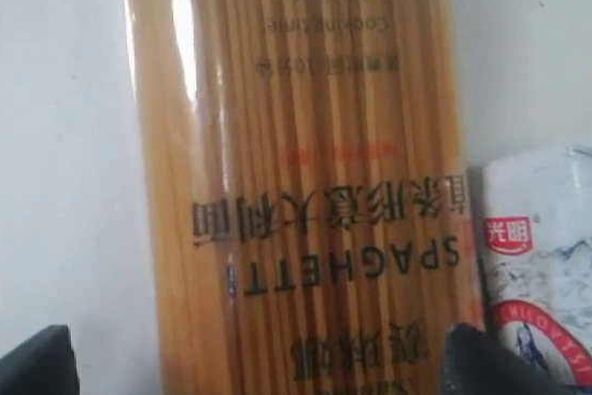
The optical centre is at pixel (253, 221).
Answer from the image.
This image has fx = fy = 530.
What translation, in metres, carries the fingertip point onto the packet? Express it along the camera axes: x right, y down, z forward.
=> 0.014, -0.036, 0.008
